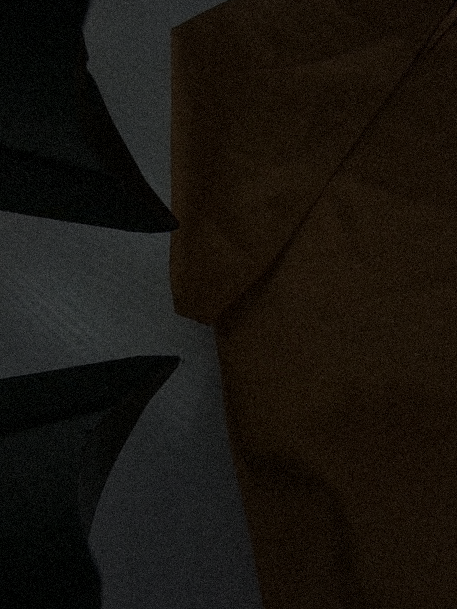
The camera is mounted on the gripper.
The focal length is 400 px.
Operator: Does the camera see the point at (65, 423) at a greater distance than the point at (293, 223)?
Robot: no
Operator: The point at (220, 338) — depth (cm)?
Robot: 17.0 cm
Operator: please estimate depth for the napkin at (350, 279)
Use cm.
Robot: 15.9 cm
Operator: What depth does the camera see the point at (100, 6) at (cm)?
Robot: 35.2 cm
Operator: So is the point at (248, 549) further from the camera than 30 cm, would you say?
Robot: no
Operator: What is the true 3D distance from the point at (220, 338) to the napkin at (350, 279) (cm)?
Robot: 5.9 cm
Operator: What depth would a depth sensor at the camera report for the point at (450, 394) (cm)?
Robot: 12.9 cm
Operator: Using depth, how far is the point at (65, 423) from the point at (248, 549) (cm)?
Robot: 9.7 cm
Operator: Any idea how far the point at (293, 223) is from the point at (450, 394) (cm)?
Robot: 9.2 cm
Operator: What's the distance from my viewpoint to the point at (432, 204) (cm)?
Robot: 15.9 cm
